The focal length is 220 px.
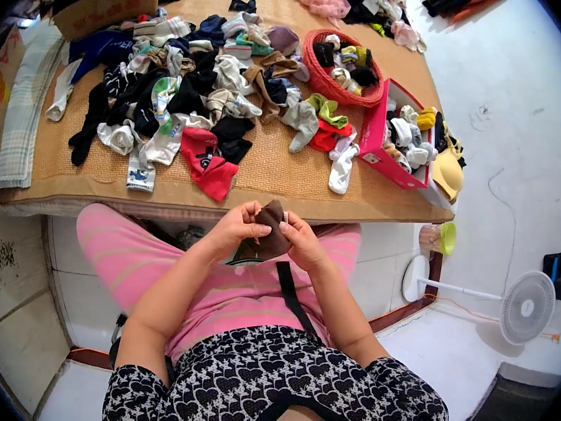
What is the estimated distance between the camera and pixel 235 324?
33.8 cm

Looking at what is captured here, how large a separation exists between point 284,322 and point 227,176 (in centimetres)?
30.5

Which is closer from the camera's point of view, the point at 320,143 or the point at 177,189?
the point at 177,189

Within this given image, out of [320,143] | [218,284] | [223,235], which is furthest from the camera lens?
[320,143]

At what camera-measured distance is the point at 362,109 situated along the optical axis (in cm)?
62.2

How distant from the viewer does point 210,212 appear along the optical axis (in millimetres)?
461

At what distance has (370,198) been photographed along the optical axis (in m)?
0.611

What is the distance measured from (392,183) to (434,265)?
49.32 inches

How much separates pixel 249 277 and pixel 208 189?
0.208 meters

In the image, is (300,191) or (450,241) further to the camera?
(450,241)

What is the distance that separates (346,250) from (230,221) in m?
0.374

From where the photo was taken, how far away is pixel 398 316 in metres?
1.266

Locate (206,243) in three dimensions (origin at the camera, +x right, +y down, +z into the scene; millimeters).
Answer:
(-123, 55, 343)

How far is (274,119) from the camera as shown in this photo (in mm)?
508

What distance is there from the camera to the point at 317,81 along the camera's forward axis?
1.608 ft

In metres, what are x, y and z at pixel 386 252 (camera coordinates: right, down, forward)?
(0.689, 0.272, 1.264)

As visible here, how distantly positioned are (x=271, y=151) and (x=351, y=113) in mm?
343

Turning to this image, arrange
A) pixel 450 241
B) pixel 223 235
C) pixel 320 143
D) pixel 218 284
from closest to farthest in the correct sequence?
pixel 223 235 → pixel 218 284 → pixel 320 143 → pixel 450 241

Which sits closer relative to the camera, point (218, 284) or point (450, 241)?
point (218, 284)

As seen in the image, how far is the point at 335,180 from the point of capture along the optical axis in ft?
1.816

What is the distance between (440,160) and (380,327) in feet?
3.634

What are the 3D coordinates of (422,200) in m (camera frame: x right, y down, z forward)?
(0.562, -0.037, 0.719)

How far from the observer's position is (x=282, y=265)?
0.493 metres
